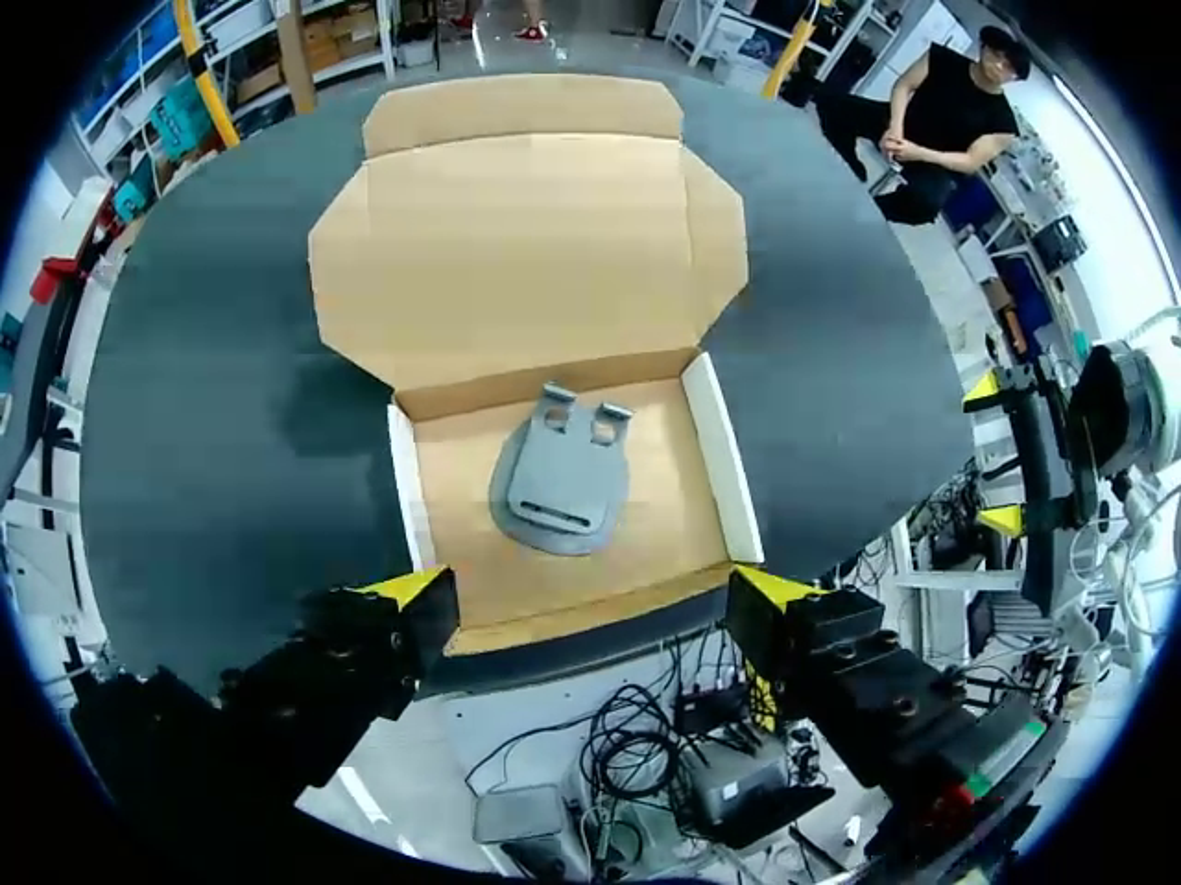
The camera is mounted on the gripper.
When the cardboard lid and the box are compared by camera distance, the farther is the box.
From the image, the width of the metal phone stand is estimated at 83mm.
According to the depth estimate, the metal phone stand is 222mm from the camera.
